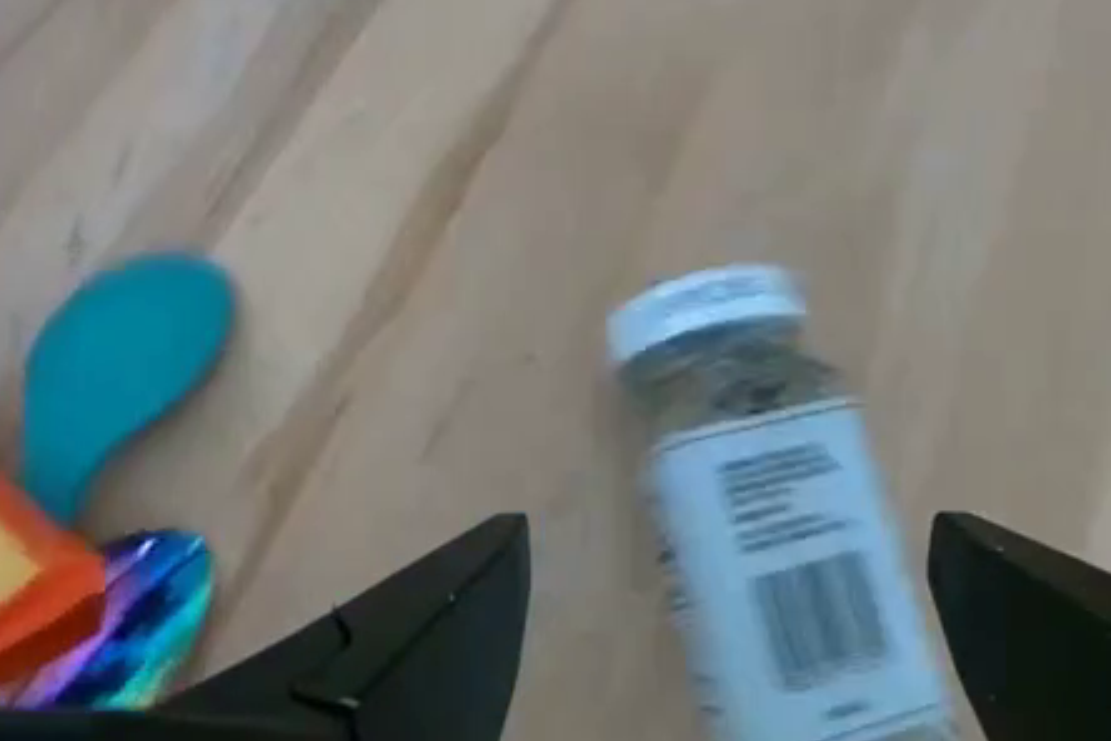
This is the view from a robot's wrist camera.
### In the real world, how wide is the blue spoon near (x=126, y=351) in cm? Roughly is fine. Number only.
3

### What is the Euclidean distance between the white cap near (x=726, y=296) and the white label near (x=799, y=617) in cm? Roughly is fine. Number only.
7

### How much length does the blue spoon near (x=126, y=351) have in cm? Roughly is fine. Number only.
6

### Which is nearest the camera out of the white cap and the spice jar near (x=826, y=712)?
spice jar

